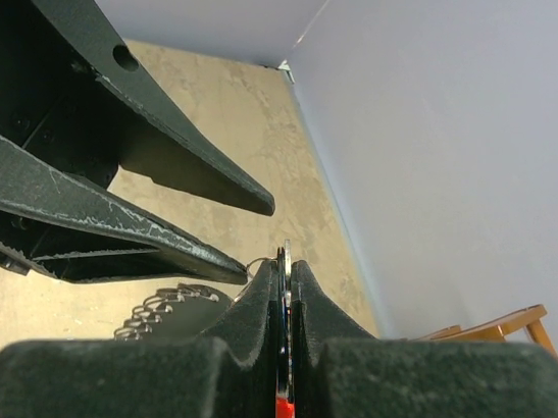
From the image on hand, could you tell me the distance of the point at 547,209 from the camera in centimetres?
51.4

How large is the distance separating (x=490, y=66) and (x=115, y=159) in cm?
57.0

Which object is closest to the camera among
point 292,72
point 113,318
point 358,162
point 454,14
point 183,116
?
point 183,116

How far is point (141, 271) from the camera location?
0.165 m

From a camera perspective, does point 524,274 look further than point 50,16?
Yes

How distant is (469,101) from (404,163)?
14.2cm

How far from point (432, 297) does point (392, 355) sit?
0.677 meters

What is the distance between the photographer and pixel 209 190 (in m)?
0.176

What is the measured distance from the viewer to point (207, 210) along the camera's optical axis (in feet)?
2.049

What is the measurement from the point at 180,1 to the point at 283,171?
0.347 meters

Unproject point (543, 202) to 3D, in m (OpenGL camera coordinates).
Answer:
(0.351, 0.009, -0.519)

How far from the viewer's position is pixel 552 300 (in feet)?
1.672

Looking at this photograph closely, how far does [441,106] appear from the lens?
2.078ft

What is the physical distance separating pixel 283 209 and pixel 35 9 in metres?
0.597

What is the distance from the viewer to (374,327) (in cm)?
69.4

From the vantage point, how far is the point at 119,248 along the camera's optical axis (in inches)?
5.78

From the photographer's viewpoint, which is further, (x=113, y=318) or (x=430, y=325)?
(x=430, y=325)

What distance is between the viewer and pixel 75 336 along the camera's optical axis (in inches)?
17.79

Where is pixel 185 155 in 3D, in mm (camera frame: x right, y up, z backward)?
(-36, 21, -158)

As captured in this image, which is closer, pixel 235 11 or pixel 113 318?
pixel 113 318

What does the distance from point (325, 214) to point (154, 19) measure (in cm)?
46.8

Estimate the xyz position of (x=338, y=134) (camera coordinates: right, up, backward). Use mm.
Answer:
(119, 149, -806)

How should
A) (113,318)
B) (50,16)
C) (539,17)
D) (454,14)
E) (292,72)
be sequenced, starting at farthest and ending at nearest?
(292,72), (454,14), (539,17), (113,318), (50,16)
